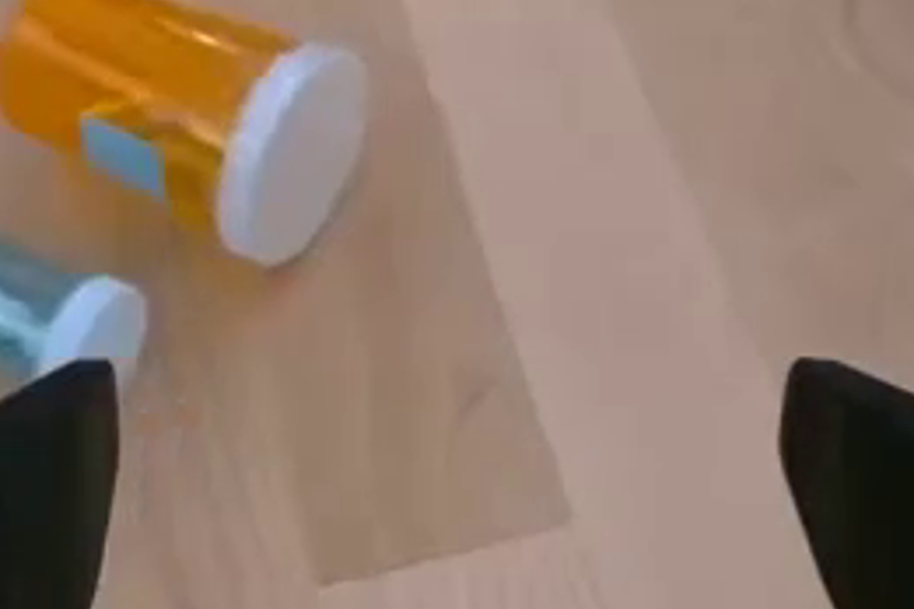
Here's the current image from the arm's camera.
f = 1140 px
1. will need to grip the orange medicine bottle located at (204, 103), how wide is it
roughly 1.5 inches
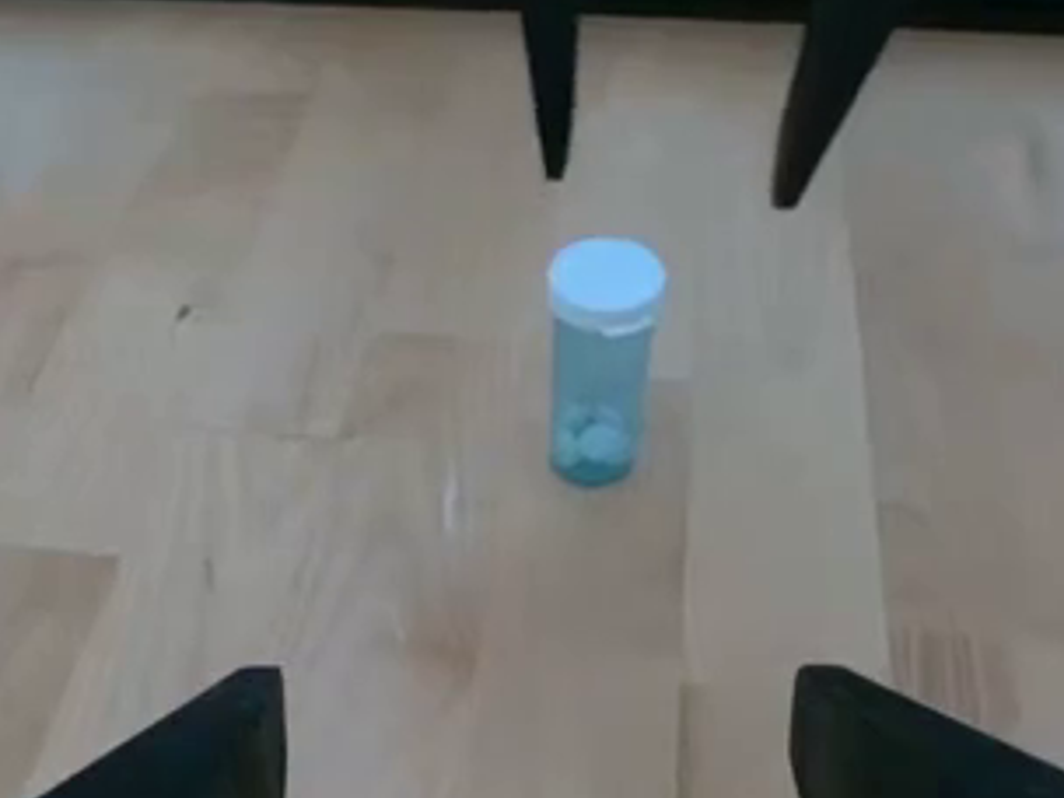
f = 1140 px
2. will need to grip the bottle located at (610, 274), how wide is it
roughly 0.9 inches
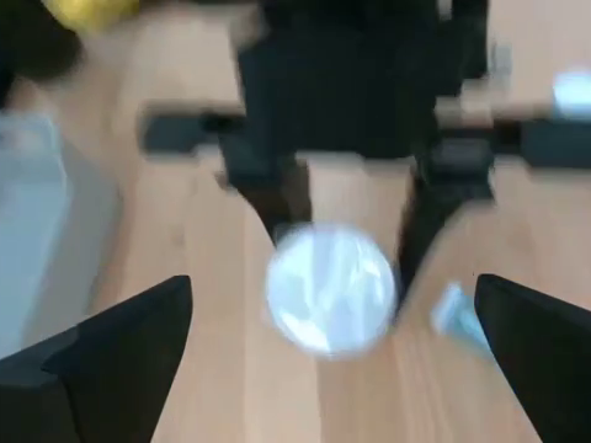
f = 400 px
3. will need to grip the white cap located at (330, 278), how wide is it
roughly 1.8 inches
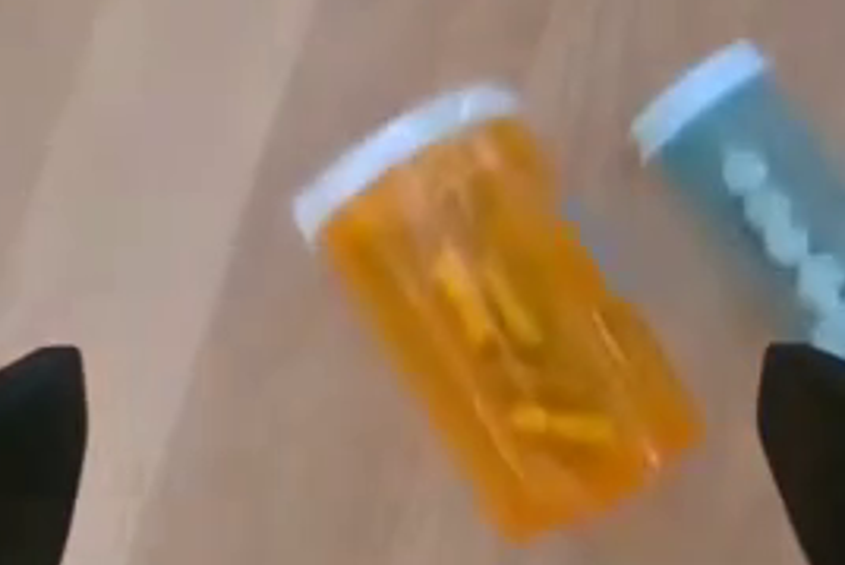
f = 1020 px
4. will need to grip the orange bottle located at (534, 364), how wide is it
roughly 1.4 inches
